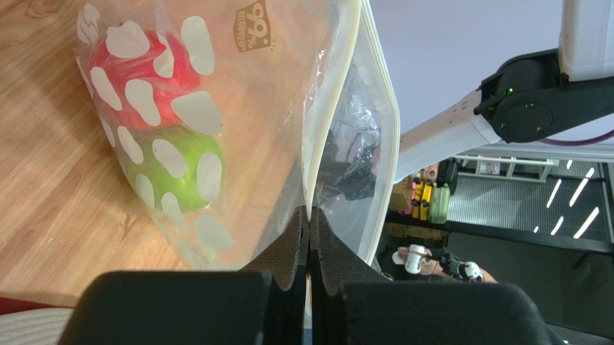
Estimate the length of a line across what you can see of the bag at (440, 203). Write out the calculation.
Actual size ≈ 54.4 cm
Edge pixels: (436, 223), (444, 184)
Size in the image = √((444 - 436)² + (223 - 184)²) = 40 px
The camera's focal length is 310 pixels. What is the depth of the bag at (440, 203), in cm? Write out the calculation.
Distance = focal length × actual size / size in the image = 310 × 54.4 / 40 = 421.6 cm
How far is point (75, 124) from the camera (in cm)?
24.3
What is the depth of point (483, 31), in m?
0.611
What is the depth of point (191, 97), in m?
0.196
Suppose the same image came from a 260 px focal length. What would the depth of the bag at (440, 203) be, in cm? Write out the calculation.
Distance = focal length × actual size / size in the image = 260 × 54.4 / 40 = 353.6 cm
